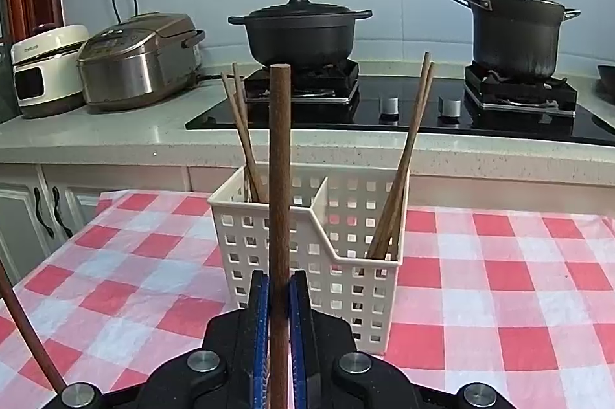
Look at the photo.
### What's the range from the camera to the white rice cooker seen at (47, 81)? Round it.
Somewhere near 92 cm.

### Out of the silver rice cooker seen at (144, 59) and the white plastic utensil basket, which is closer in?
I'd say the white plastic utensil basket.

